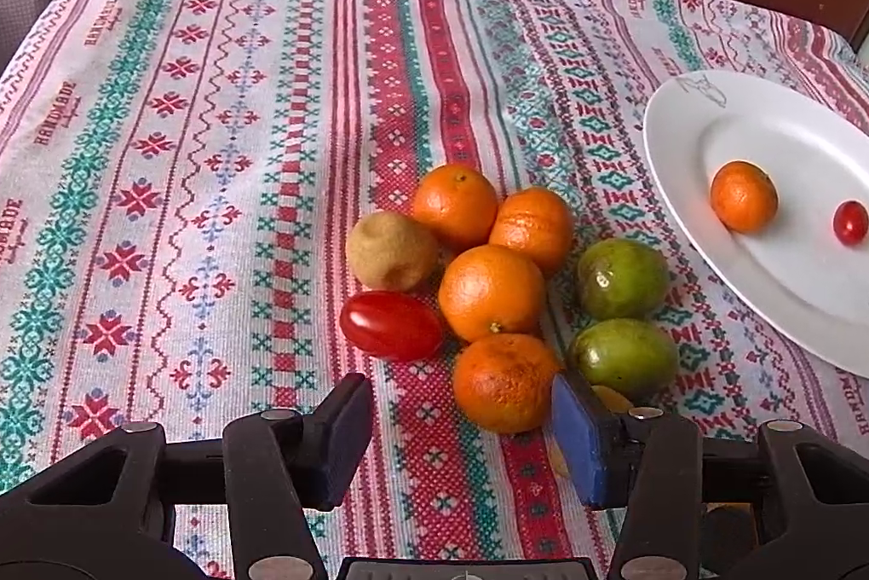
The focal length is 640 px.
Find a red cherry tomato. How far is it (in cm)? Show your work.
Pixel: (384, 323)
Endpoints: (340, 317), (443, 334)
Apparent size = √((443 - 340)² + (334 - 317)²) = 104 px
Real size ≈ 3.1 cm
Distance from the camera = focal length × real size / apparent size = 640 × 3.1 / 104 = 19.1 cm
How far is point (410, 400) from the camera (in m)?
0.18
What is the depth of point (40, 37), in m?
0.25
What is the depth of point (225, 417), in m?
0.16
